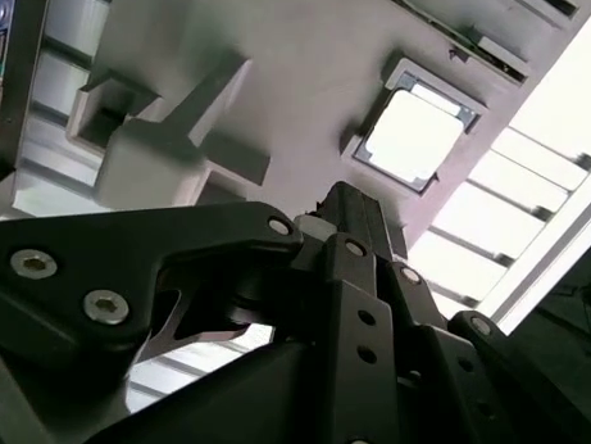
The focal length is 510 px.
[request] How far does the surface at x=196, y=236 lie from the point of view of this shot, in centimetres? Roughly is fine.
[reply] 10 centimetres
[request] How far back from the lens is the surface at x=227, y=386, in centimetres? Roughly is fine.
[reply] 7 centimetres
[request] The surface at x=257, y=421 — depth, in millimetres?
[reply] 68 millimetres
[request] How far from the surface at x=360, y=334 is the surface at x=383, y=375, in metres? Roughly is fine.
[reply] 0.01 metres
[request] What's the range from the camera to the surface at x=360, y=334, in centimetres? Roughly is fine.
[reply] 9 centimetres
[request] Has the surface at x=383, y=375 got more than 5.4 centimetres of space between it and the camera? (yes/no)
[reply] yes
